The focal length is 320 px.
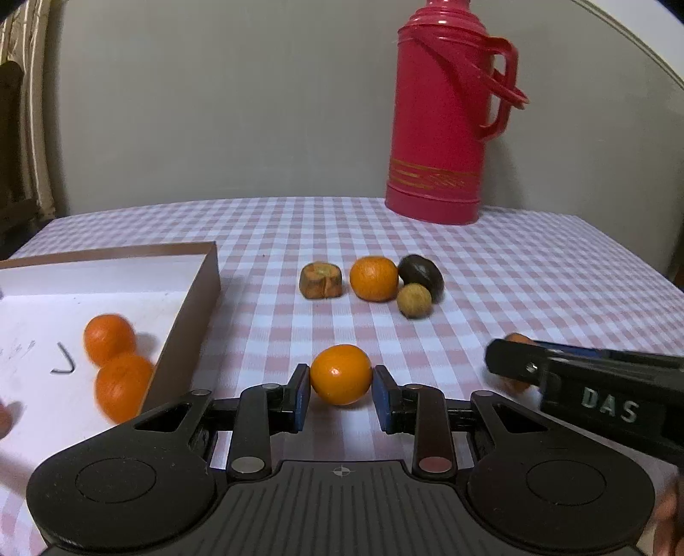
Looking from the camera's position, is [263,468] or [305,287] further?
[305,287]

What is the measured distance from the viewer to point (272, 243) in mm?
345

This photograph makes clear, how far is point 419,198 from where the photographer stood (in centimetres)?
41.8

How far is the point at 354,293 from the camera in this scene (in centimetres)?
26.3

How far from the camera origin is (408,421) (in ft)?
0.324

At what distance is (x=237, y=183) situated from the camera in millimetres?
516

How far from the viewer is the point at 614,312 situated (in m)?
0.248

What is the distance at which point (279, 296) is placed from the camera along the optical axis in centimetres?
25.6

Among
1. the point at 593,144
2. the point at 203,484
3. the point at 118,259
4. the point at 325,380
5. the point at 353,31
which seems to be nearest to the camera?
the point at 203,484

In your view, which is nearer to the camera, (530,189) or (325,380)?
(325,380)

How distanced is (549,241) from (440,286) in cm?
29.5

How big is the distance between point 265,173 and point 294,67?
19.3 centimetres

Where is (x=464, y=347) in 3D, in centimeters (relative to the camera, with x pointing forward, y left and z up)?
(20.9, -8.6, -3.7)

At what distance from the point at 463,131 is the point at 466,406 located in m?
0.382

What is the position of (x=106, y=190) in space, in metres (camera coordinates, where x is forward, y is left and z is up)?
(0.487, 0.471, 0.208)

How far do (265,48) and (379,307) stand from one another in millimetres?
464

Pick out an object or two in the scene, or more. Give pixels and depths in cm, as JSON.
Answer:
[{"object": "checked table", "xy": [513, 274], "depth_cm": 30.9}]

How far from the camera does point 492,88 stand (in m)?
0.282
